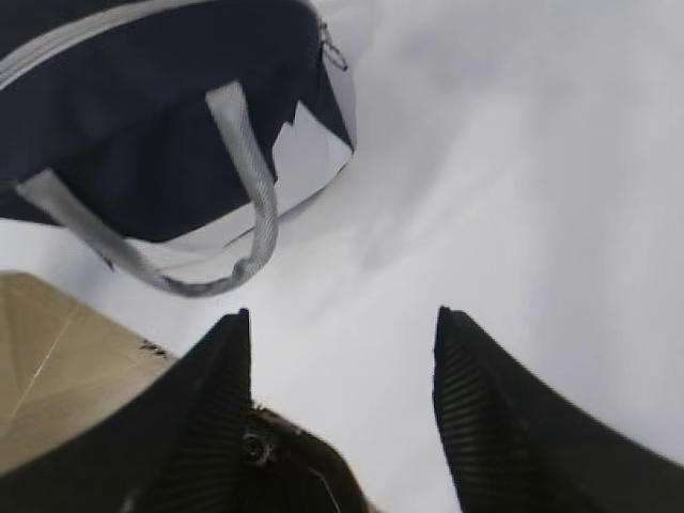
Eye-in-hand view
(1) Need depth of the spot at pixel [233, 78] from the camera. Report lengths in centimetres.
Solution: 27.1 centimetres
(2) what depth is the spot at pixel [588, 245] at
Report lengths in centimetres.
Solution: 43.4 centimetres
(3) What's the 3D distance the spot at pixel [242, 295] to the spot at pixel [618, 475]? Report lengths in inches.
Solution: 16.3 inches
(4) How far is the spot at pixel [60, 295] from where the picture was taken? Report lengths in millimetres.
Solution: 481 millimetres
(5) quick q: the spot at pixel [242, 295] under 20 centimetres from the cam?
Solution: No
